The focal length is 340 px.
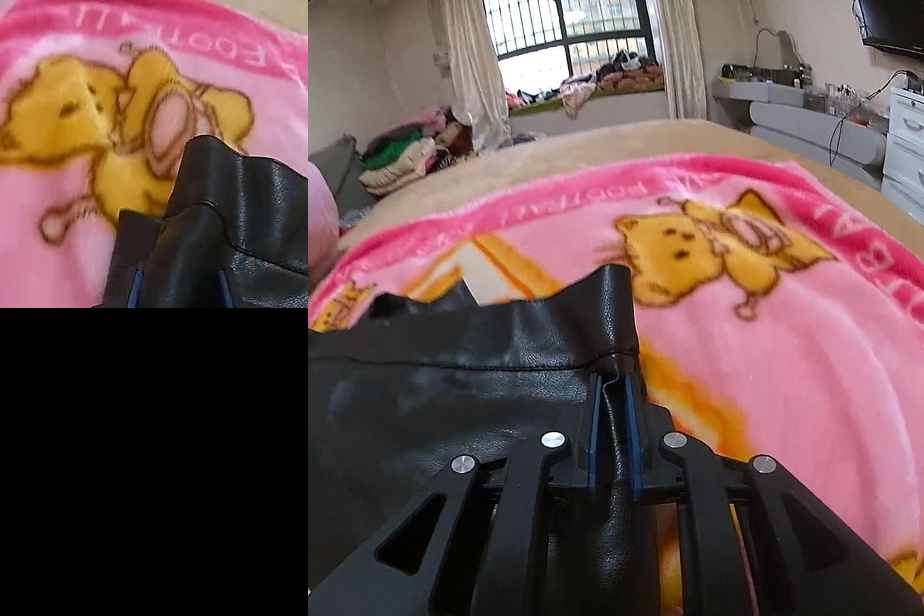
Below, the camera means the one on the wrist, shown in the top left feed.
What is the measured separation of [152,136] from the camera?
0.762ft

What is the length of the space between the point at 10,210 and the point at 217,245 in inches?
4.44

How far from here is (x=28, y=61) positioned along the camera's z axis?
293mm

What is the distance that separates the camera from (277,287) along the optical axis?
0.429 feet

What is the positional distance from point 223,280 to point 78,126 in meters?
0.149

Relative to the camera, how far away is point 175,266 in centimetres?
10.9

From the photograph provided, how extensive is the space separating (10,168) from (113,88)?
115mm

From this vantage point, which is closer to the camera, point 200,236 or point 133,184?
point 200,236

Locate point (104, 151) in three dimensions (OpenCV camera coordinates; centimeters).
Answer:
(-3.0, -0.2, 20.6)

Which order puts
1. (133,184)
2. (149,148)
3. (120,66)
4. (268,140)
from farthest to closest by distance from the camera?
(120,66) > (268,140) > (149,148) > (133,184)

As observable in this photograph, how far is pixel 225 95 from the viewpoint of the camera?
29.4 cm

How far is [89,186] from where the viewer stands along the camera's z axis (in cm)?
18.4

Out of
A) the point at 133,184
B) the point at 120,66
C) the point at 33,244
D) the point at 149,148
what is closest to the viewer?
the point at 33,244

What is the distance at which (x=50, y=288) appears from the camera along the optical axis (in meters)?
0.143

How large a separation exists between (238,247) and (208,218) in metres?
0.020

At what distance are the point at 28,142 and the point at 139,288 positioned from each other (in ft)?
0.476

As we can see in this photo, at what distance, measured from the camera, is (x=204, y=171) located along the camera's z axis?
5.75 inches

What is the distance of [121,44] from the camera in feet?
1.082

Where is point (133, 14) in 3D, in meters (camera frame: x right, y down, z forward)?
(-0.026, -0.172, 0.395)

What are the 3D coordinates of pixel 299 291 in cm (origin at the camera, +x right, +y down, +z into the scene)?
(6.4, 6.0, 13.2)

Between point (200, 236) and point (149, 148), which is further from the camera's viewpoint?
point (149, 148)

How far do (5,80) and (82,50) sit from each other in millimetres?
84

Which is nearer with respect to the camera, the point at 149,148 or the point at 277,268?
the point at 277,268
